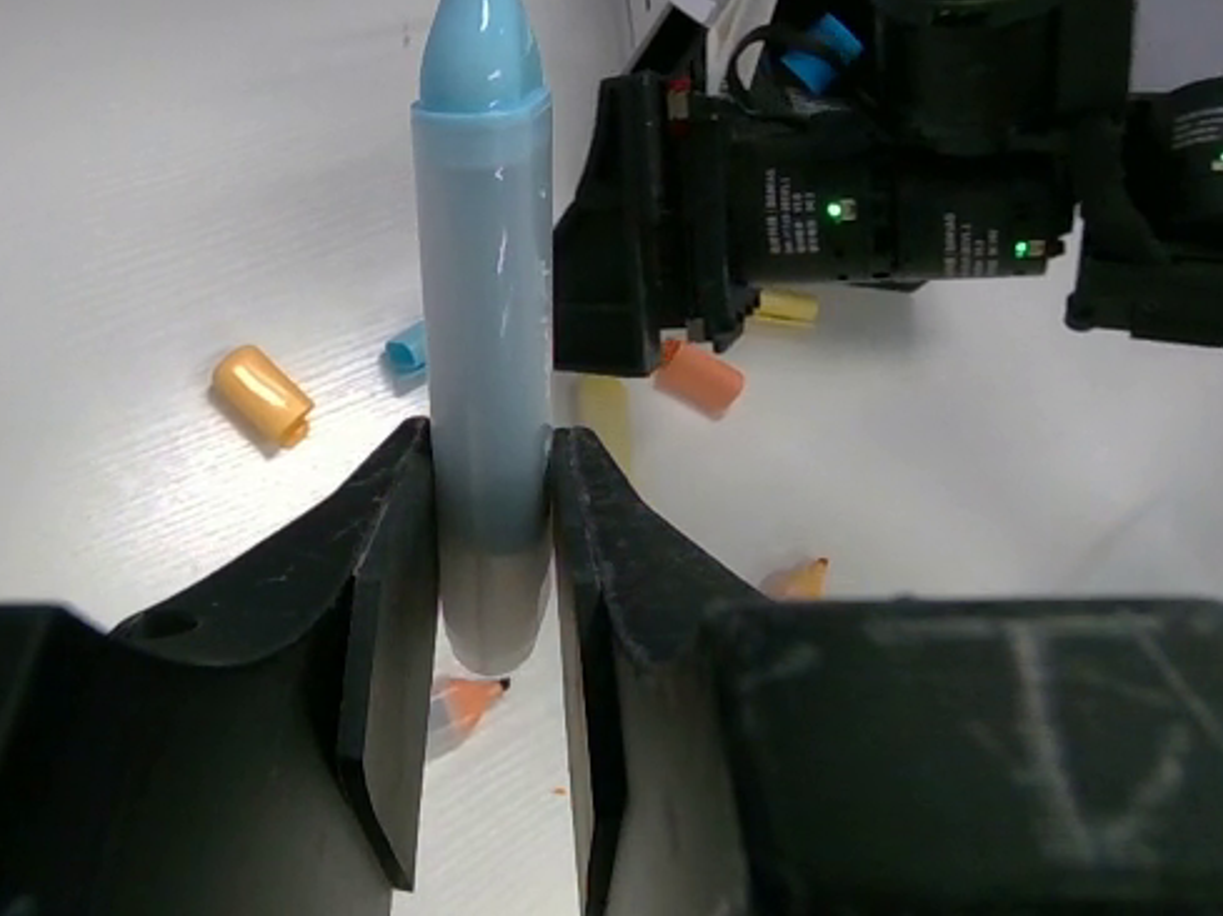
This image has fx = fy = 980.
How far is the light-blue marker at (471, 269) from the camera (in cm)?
12.1
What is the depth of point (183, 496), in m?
0.391
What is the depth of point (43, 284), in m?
0.408
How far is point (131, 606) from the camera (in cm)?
36.6
